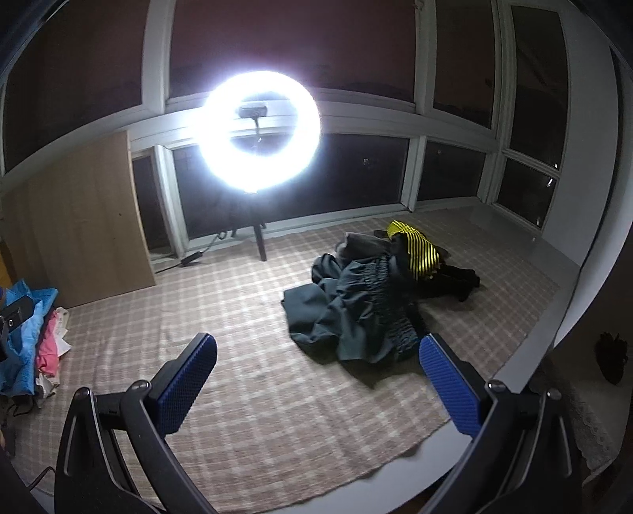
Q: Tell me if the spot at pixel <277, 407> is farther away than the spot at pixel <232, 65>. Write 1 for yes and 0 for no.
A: 0
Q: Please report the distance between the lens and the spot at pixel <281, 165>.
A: 50.9 cm
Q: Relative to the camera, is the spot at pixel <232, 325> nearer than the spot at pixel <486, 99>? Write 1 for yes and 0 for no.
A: 1
